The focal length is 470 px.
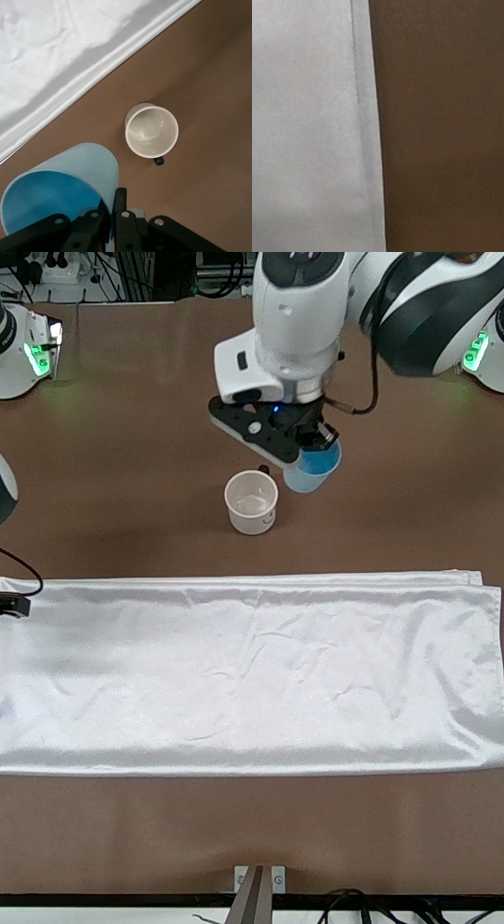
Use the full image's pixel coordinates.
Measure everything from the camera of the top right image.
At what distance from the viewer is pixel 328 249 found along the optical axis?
9.80 inches

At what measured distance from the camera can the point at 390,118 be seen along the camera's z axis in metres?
0.25

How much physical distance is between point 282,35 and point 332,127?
5.2 centimetres

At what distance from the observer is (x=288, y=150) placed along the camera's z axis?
9.44 inches

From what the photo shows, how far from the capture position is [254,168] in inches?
9.39

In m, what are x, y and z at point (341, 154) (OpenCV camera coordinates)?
(-0.019, 0.015, 0.243)

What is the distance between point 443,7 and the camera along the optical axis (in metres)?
0.25

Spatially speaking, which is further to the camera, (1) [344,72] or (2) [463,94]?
(2) [463,94]

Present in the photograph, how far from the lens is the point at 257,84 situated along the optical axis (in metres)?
0.23

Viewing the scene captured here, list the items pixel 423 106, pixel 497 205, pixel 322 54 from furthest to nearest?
pixel 497 205
pixel 423 106
pixel 322 54

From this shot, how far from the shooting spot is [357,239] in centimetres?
25.0

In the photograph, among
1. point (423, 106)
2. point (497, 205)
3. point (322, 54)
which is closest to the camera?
point (322, 54)

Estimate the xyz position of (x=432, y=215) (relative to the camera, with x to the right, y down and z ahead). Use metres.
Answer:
(0.031, 0.052, 0.272)

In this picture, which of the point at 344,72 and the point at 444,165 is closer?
the point at 344,72

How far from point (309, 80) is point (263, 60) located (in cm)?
2.4

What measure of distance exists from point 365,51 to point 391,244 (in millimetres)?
114

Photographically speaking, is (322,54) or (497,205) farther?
(497,205)

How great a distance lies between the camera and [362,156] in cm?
24.6

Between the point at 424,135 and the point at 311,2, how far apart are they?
0.308 ft

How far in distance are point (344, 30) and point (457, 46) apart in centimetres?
6.3

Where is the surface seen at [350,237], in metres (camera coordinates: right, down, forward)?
(-0.015, 0.060, 0.249)

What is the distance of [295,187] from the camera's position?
244mm

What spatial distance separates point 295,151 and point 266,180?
2.2 cm
